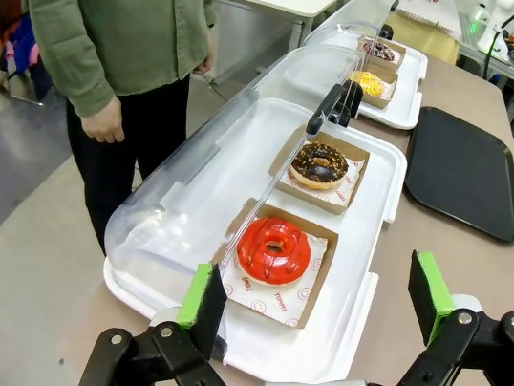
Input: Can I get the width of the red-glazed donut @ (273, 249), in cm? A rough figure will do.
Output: 9 centimeters
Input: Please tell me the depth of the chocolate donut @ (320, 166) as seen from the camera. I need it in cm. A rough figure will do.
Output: 54 centimeters
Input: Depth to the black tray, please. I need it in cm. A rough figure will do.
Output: 64 centimeters
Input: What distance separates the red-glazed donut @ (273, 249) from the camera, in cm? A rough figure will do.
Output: 44 centimeters
